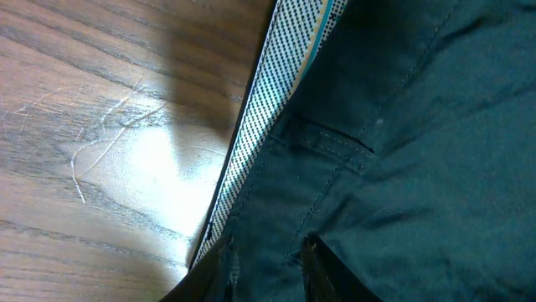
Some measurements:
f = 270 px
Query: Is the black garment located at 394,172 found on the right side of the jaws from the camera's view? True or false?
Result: True
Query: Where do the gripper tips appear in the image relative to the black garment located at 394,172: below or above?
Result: The gripper tips appear below the black garment located at 394,172 in the image.
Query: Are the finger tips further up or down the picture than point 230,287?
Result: The finger tips are further up in the picture.
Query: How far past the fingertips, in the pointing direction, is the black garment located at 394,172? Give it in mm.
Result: Around 52 mm to go.
